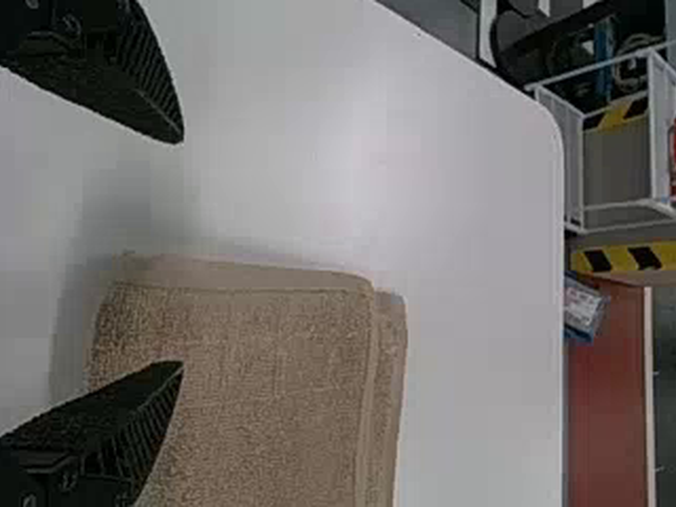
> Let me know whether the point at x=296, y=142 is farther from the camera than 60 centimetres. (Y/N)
N
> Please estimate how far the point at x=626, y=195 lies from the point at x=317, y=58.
195.7 centimetres
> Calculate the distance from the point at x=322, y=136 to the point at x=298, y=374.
14.2 centimetres
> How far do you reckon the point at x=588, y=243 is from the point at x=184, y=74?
204.6 centimetres
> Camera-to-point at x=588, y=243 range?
191.8 centimetres
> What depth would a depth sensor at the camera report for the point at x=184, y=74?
23.4 centimetres
